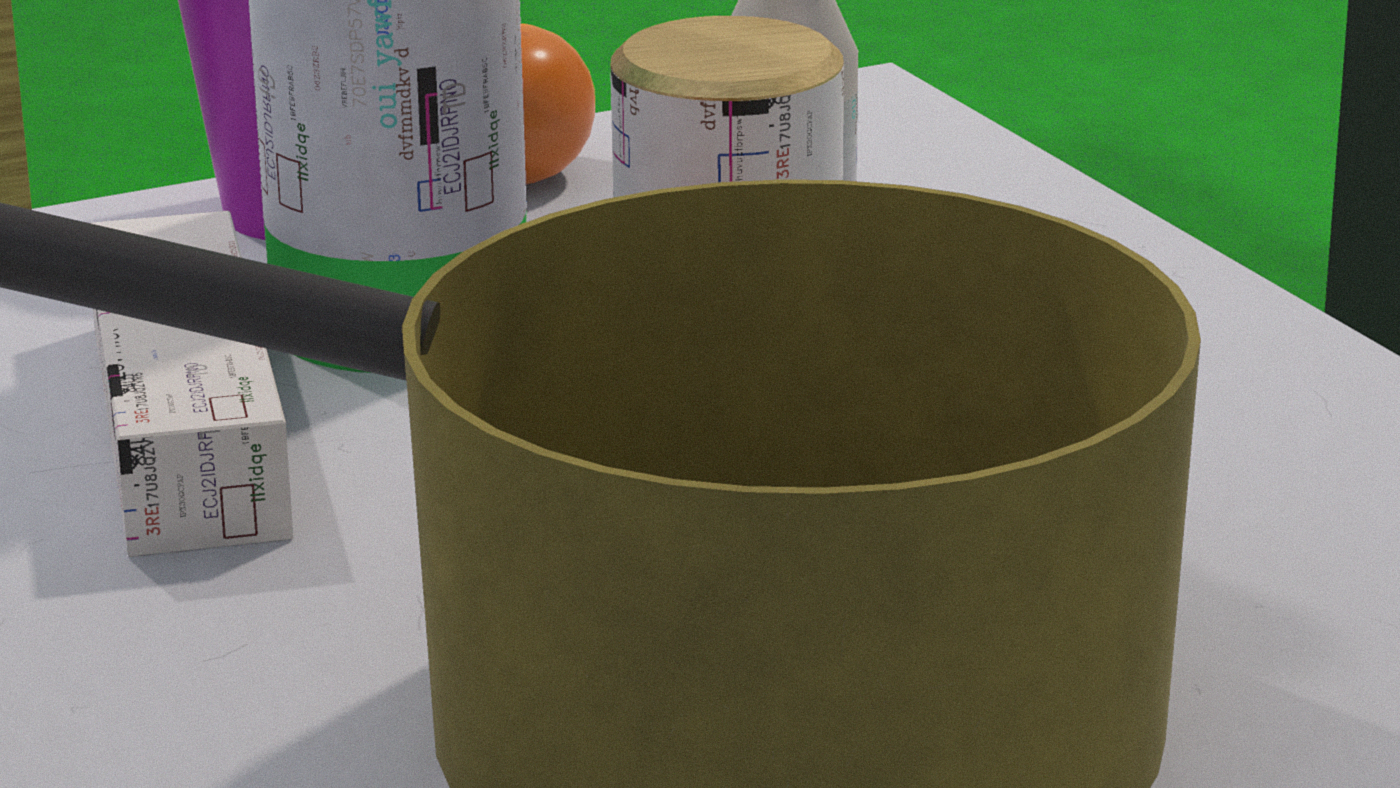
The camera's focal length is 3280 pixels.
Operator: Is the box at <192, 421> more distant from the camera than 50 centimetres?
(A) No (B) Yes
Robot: B
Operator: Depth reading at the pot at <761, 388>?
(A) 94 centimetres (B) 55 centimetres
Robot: A
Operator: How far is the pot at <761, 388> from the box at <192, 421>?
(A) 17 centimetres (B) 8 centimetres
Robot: A
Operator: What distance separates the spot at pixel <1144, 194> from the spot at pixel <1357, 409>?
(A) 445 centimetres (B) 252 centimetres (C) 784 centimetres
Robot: B
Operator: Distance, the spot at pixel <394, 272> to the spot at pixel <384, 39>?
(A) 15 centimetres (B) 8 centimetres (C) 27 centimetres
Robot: B
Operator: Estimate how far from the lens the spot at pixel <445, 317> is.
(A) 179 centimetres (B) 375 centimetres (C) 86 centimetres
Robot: C
